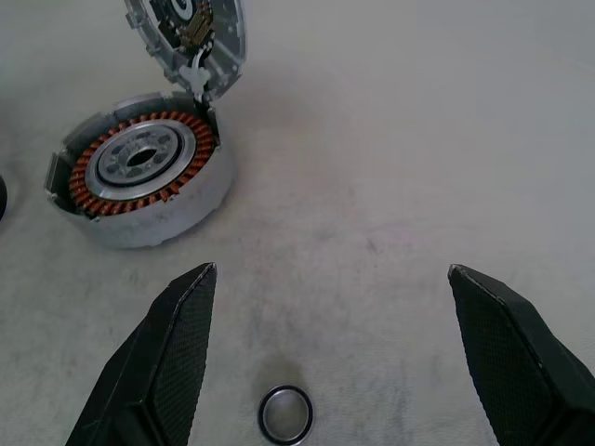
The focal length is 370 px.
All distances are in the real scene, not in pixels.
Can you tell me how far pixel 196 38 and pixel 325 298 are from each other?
13.4 cm

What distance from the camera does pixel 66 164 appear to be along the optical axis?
208 mm

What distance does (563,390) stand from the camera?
0.061 m

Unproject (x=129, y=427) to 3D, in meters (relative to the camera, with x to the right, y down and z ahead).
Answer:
(-0.028, 0.035, 0.061)

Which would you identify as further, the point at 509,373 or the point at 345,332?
the point at 345,332

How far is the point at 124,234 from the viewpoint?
0.177m

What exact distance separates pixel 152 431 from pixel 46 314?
14.7 centimetres

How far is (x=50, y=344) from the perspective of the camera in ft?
0.546

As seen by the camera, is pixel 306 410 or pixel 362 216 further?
pixel 362 216

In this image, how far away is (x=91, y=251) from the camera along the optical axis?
0.640ft

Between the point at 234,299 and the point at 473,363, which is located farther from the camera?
the point at 234,299

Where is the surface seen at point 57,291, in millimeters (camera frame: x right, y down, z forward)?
(-120, 35, 183)

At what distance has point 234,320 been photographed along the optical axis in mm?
166

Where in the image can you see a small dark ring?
(285, 414)

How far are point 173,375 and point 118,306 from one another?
0.396 feet

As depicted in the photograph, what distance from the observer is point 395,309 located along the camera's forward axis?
0.160 m

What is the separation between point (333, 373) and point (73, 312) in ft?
0.415

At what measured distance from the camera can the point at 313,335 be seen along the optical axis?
0.519 feet
